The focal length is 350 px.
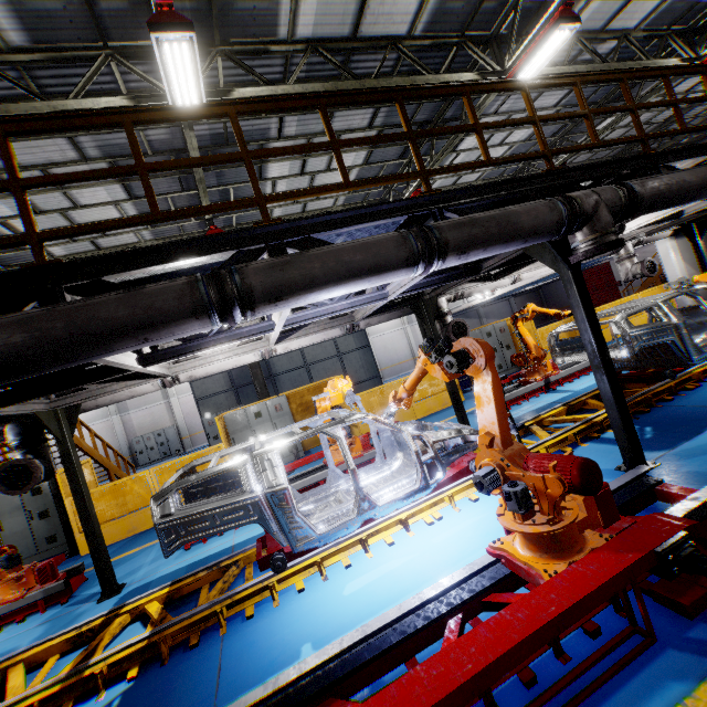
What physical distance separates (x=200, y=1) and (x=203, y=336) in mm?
5788

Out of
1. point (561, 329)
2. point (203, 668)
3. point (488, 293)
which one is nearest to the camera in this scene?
point (203, 668)

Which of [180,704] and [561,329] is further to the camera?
[561,329]

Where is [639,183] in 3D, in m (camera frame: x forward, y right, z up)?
(4.53, 3.66, 2.17)

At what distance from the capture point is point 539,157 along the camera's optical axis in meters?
4.84

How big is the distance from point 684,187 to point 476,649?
6.04 meters

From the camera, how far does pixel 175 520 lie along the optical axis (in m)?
4.11

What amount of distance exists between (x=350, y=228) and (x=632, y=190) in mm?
3577

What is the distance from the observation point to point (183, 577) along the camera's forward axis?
17.6 feet

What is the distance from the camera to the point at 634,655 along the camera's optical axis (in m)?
2.45

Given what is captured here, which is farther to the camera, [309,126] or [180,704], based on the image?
[309,126]

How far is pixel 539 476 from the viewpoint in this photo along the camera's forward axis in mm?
3023

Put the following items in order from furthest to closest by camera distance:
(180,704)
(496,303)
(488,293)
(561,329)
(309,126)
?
(496,303), (488,293), (309,126), (561,329), (180,704)

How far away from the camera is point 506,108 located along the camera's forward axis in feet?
40.0

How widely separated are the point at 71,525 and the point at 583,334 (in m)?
12.5

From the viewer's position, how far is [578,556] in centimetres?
290

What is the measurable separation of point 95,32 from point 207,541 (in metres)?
9.43

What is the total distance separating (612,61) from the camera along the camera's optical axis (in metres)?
10.0

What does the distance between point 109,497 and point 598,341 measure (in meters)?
11.5

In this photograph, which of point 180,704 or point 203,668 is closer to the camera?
point 180,704

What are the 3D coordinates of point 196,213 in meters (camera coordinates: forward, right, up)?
(3.47, -1.55, 1.37)

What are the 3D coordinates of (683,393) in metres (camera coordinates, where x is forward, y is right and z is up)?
(6.79, 6.33, -0.77)

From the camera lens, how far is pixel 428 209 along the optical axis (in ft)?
13.8
